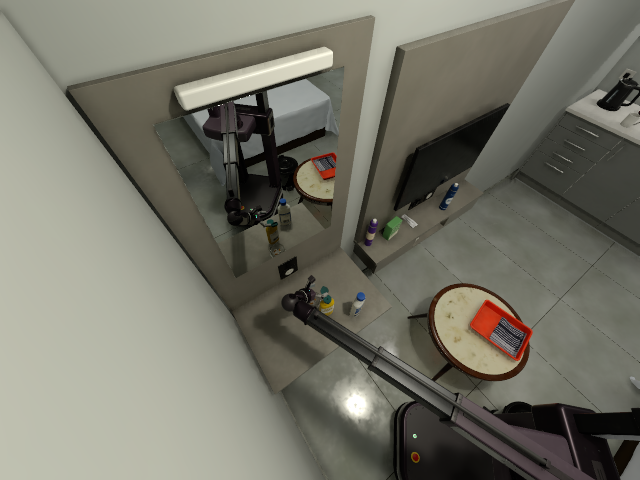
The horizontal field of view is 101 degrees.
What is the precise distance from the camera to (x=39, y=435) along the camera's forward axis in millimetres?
114

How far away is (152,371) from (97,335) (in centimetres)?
7.2

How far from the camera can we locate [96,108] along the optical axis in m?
0.524

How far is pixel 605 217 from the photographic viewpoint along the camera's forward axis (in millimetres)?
2650

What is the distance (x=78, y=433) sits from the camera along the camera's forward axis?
13.3 cm

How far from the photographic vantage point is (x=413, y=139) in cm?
125.8

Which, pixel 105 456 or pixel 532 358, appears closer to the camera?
pixel 105 456

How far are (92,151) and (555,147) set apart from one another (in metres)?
3.687

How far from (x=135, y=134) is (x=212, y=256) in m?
0.534

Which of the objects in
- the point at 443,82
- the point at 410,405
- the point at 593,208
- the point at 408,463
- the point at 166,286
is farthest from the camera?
the point at 593,208

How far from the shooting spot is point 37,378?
0.128m

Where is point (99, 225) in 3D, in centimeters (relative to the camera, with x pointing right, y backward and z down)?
(-25.9, -31.2, -1.7)

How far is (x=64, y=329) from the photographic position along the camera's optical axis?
16.4 cm

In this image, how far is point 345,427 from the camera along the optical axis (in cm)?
180.5

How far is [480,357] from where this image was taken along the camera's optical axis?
1.628m

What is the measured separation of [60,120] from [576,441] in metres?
1.648

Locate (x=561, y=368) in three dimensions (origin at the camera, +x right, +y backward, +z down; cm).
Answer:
(185.4, -204.2, 98.6)

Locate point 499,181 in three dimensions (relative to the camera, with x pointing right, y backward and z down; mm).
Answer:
(2088, -3094, -681)

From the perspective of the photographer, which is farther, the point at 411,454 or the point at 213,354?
the point at 411,454

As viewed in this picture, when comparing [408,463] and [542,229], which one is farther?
[542,229]

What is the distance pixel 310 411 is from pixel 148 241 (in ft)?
5.953

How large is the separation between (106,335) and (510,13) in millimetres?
1620

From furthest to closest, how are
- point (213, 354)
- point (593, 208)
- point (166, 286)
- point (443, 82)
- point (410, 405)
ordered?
point (593, 208)
point (410, 405)
point (443, 82)
point (213, 354)
point (166, 286)
